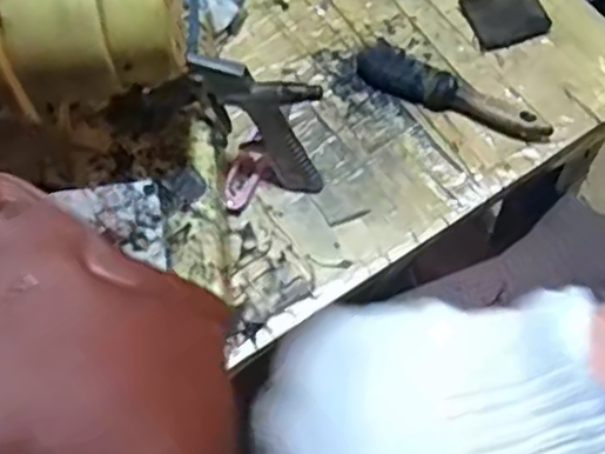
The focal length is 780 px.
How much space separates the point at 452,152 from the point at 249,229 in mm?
153

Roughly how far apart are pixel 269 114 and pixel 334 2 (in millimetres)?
173

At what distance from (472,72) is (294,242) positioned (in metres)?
0.19

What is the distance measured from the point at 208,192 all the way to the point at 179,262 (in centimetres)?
4.7

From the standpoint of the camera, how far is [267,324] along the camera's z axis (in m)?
0.50

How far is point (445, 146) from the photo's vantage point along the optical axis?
0.55m

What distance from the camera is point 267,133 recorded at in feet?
1.63

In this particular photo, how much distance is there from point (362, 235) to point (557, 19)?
0.24 m

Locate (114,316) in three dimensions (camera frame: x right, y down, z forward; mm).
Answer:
(-72, 35, 317)

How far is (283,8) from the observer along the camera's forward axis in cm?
61.1

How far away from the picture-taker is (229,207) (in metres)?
0.53

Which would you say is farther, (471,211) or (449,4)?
(449,4)

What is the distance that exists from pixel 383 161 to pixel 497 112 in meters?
0.09

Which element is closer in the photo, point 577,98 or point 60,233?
point 60,233

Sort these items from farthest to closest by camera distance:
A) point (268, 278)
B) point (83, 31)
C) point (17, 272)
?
point (268, 278), point (83, 31), point (17, 272)

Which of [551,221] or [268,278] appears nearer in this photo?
[268,278]

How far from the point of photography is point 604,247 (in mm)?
507

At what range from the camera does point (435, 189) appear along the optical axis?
1.750 feet

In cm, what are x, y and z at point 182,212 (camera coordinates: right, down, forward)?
(-6.9, -0.9, 47.3)

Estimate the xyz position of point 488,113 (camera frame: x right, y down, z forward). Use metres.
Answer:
(0.132, -0.081, 0.539)

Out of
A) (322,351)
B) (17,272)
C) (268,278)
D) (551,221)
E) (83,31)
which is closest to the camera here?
(322,351)

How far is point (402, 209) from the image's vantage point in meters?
0.53

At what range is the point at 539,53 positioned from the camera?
22.68 inches
